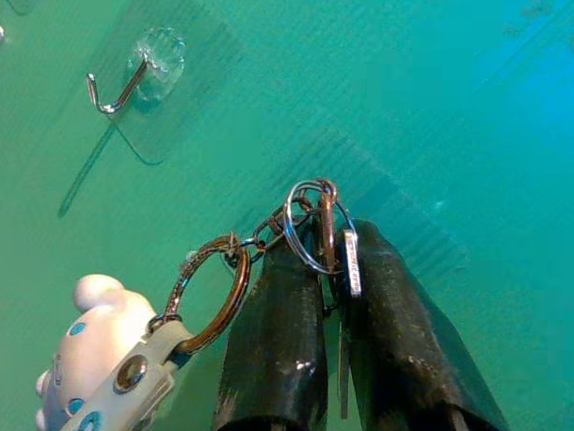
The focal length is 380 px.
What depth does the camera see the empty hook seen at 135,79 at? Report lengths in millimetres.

around 149 mm

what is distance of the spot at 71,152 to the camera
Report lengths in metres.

around 0.167 m

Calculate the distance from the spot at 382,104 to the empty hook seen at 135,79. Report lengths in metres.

around 0.098 m

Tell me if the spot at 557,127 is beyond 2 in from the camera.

yes

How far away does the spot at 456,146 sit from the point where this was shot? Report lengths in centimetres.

around 10.2 cm

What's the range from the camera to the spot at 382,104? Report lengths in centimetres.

around 11.1 cm

